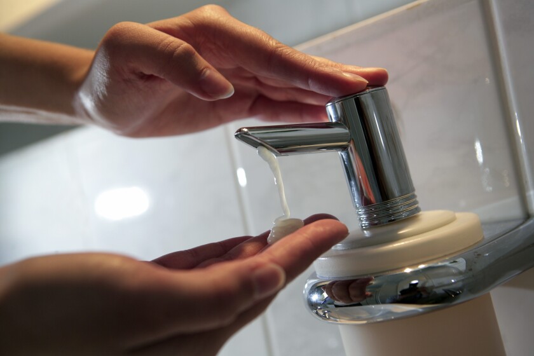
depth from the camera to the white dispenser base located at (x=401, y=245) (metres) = 0.335
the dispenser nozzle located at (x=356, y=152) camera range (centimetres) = 36.1
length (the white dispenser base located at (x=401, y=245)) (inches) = 3.1
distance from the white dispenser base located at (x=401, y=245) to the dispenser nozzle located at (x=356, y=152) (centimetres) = 5.2
